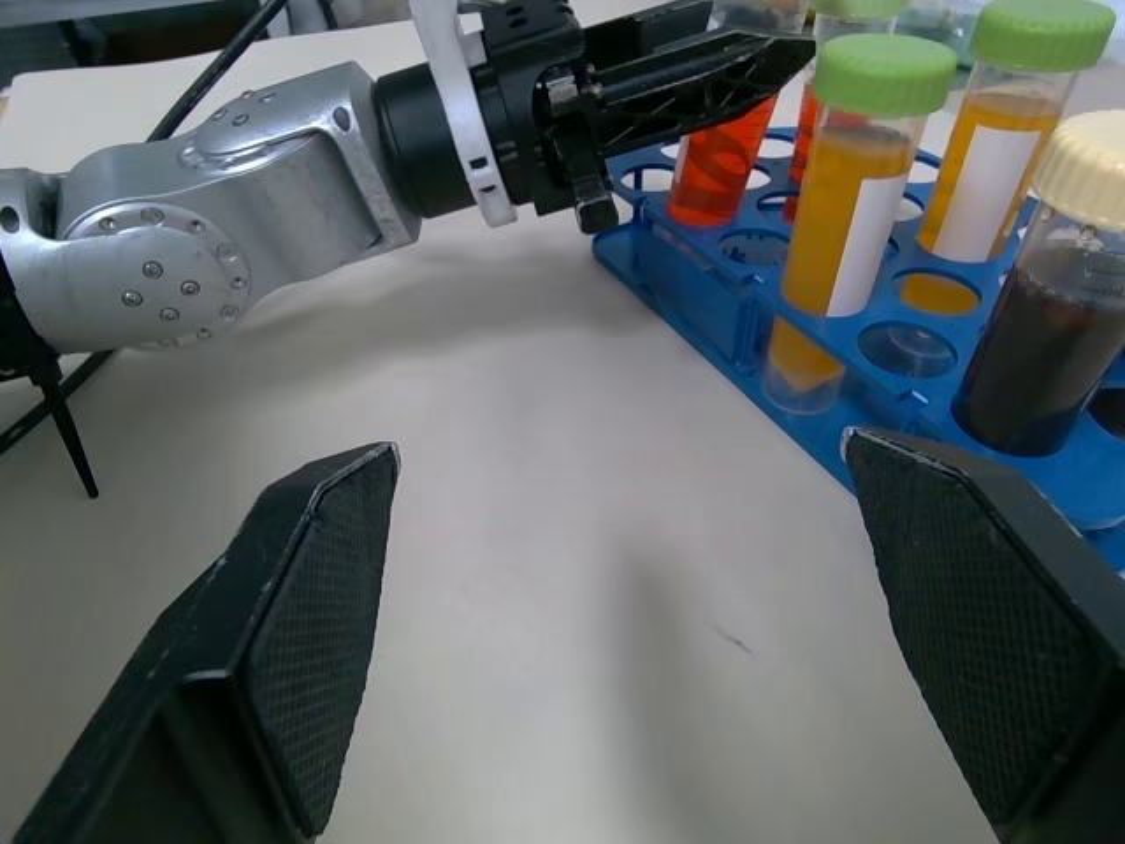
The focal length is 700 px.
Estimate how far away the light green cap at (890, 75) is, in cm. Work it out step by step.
Actual size ≈ 3.3 cm
Edges: (818, 69), (950, 80)
Size in the image = √((950 - 818)² + (80 - 69)²) = 132 px
Distance = focal length · actual size / size in the image = 700 · 3.3 / 132 = 17.5 cm
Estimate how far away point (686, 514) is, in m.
0.222
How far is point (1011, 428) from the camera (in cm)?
17.8
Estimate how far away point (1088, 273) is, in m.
0.149
